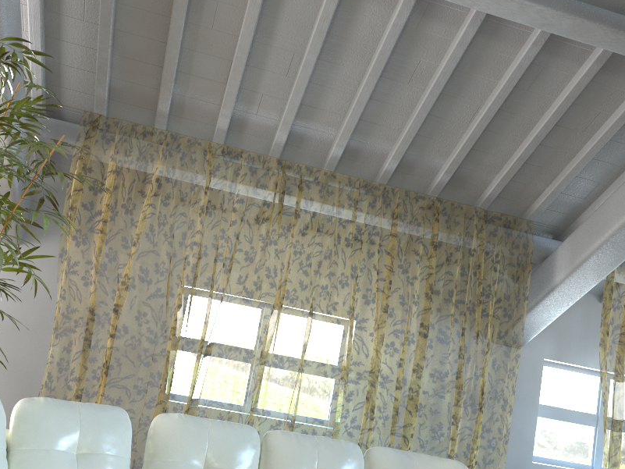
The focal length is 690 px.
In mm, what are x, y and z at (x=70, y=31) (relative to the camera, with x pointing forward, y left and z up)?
(4461, 1550, 1299)

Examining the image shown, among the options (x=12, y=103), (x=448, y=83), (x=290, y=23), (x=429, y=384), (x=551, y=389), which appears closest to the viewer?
(x=12, y=103)

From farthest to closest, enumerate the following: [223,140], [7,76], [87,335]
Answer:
[87,335] > [223,140] > [7,76]

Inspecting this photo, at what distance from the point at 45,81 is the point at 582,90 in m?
3.61

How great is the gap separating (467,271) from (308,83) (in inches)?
278

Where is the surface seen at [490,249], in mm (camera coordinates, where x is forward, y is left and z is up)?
(10841, -2782, -233)

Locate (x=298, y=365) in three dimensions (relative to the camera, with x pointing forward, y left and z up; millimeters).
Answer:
(10466, 214, -1993)

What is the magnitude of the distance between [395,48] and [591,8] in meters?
1.15

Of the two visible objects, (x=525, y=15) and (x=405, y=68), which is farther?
(x=405, y=68)

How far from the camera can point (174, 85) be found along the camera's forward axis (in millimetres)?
4770

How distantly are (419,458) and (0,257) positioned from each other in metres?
2.13

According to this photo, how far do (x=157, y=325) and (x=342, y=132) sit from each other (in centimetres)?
618

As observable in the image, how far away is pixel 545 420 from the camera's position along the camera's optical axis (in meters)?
6.36

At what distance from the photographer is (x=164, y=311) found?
10629mm

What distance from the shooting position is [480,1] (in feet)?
12.6

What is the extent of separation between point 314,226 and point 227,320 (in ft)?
6.63

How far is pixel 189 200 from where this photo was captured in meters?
10.9

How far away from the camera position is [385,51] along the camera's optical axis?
4.38 metres

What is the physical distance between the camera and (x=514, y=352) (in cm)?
1071

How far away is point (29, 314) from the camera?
5322 mm

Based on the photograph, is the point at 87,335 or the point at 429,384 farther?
the point at 87,335

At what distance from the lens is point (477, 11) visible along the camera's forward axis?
412cm
